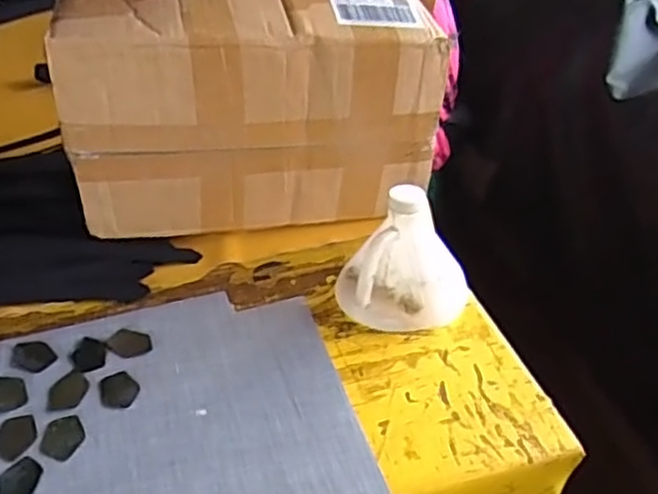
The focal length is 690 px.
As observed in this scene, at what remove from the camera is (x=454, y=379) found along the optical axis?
722 millimetres

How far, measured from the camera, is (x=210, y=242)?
3.064 ft

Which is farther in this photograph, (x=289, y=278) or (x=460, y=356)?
(x=289, y=278)

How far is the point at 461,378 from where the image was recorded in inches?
28.50

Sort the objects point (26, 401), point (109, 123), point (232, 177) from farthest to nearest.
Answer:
1. point (232, 177)
2. point (109, 123)
3. point (26, 401)

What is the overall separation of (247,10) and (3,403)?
504mm

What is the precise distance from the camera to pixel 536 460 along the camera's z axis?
634 mm

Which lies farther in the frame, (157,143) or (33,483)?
(157,143)

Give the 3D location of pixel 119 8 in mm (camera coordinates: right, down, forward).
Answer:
(-234, -264, 815)

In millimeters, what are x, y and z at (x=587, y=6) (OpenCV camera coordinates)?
(619, -568, 1701)

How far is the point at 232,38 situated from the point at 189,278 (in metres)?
0.292

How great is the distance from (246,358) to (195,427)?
0.106 m

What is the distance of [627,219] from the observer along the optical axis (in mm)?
1374

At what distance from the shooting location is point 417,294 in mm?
786

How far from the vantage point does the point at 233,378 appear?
2.398 feet

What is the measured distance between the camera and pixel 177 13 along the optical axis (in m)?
0.798

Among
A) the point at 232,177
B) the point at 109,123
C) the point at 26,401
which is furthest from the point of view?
the point at 232,177

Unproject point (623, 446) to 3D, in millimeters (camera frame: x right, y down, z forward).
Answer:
(674, 457, 1532)

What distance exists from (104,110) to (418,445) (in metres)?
0.494

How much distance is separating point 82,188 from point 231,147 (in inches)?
7.19

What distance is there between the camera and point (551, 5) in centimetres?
179.8

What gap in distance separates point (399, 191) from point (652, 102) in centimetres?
82.8

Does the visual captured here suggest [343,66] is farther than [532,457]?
Yes
